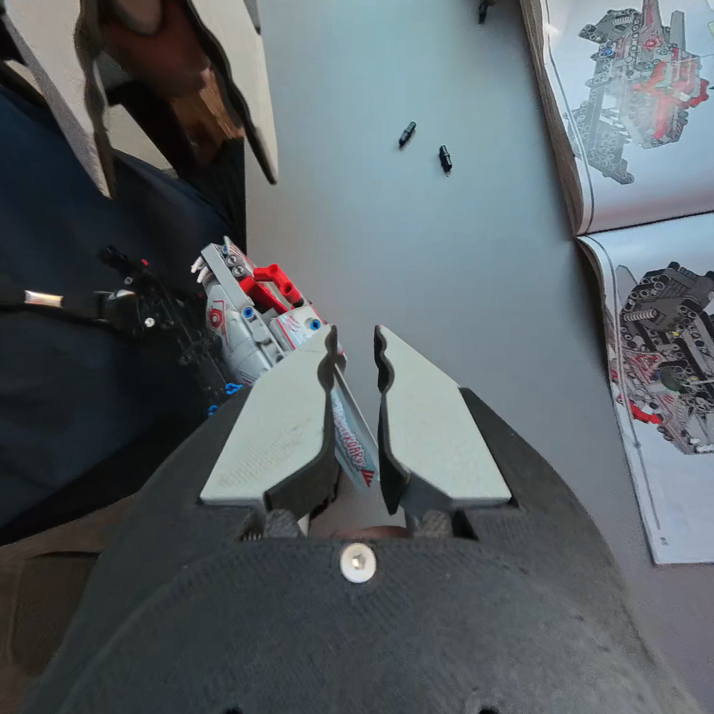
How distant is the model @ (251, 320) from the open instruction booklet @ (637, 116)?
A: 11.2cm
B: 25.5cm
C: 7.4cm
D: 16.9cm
B
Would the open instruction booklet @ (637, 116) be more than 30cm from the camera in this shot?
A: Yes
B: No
B
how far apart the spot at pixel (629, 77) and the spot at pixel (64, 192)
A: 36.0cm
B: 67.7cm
A
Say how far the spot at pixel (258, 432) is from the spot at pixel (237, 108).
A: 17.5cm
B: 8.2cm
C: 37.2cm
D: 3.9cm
A
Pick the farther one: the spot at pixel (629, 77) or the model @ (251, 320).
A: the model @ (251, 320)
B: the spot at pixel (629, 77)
B
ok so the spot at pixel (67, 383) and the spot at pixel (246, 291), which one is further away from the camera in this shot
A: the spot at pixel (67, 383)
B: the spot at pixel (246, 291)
A
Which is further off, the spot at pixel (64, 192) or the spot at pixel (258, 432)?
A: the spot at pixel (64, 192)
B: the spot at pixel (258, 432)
A
